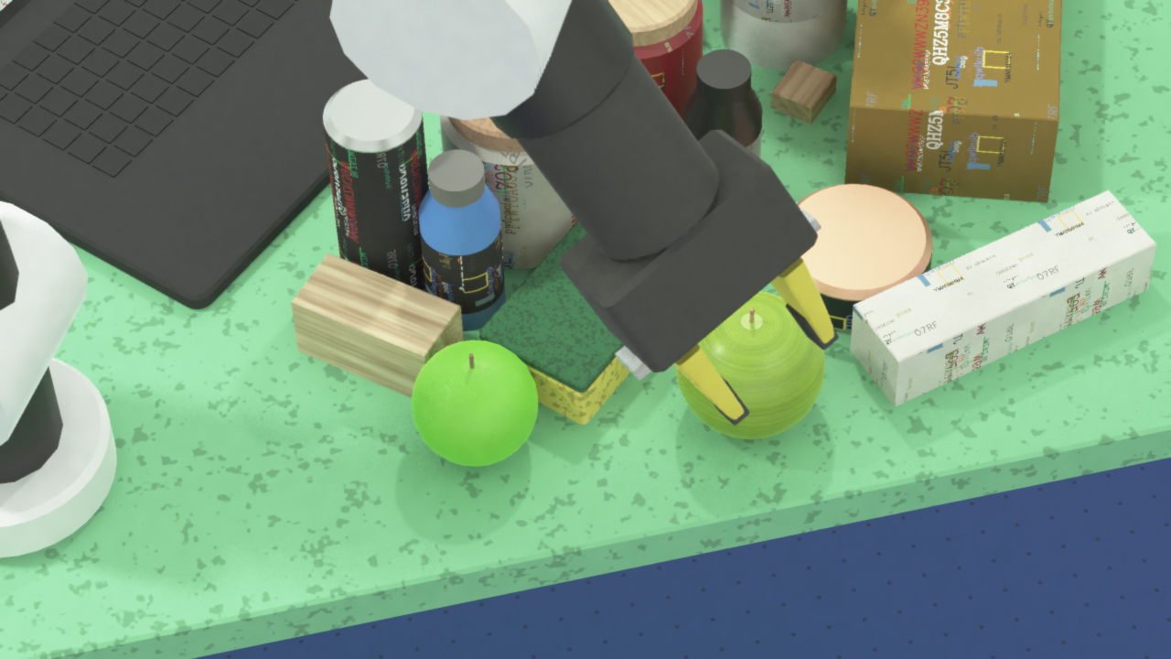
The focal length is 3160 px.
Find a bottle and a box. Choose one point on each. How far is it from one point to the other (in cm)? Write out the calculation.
Bottle: at (462, 238), depth ≈ 169.9 cm
Box: at (1001, 297), depth ≈ 171.3 cm
Gap across the image ≈ 29.3 cm
Depth gap = 171.3 - 169.9 = 1.4 cm
Straight-line distance = sqrt(gap across the image^2 + depth gap^2) = sqrt(29.3^2 + 1.4^2) = 29.3 cm
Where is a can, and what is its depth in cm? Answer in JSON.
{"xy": [864, 245], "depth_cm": 174.6}
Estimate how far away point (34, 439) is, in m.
1.642
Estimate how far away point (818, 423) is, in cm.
171.3
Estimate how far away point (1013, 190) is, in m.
1.804
